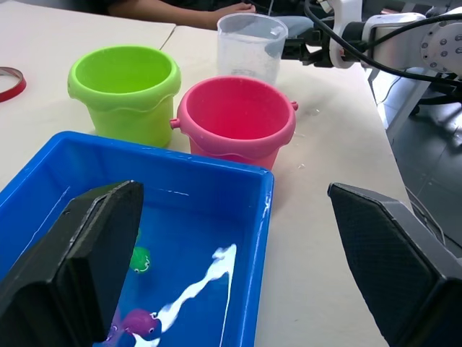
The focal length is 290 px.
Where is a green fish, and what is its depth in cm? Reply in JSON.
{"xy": [139, 259], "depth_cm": 21.6}
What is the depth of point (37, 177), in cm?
21.2
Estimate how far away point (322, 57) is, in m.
0.397
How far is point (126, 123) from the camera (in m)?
0.283
